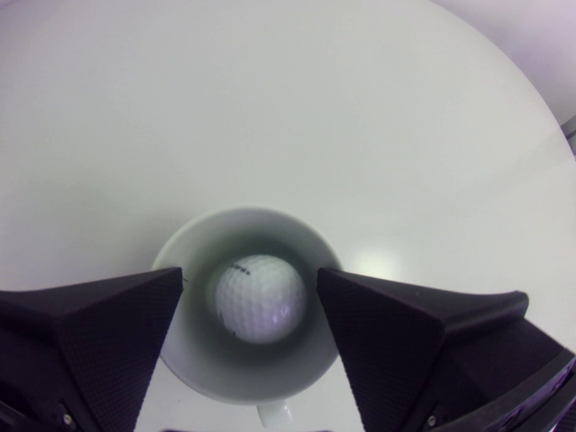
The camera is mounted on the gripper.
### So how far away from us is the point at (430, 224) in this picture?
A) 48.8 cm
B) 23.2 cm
B)

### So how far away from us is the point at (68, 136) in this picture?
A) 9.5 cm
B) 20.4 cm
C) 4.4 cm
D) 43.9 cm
B)

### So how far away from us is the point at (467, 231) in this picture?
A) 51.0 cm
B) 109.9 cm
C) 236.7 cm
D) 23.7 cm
D)

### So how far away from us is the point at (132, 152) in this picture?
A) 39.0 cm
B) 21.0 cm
B)

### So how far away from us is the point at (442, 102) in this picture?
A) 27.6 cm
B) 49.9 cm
A)

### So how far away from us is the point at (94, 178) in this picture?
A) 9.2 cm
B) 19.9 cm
B)

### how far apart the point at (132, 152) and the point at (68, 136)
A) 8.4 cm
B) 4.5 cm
A)

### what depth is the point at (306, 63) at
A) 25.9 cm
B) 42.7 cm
A)

